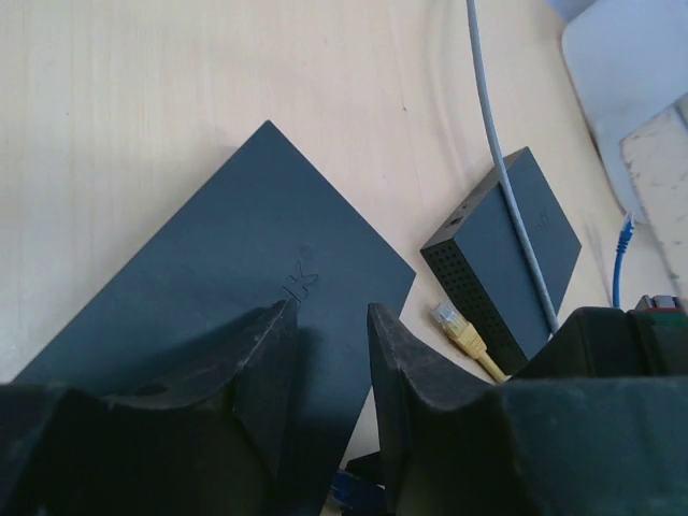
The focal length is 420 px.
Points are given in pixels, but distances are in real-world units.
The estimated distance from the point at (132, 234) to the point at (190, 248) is 0.03 metres.
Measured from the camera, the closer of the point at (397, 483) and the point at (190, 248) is the point at (397, 483).
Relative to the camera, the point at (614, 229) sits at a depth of 0.50 metres.
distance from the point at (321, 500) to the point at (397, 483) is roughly 0.06 metres
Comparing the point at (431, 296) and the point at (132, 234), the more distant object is the point at (431, 296).
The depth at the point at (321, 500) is 0.14 metres.
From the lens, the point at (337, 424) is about 0.15 metres away.
